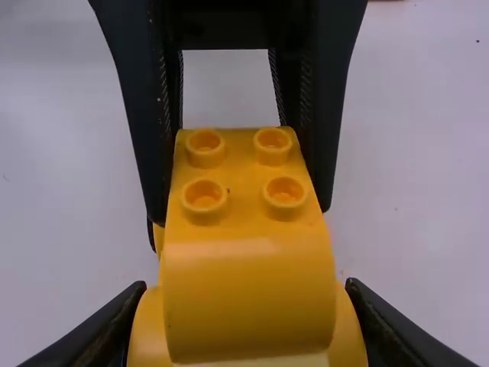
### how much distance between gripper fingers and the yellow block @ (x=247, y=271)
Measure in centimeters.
4.2 centimeters

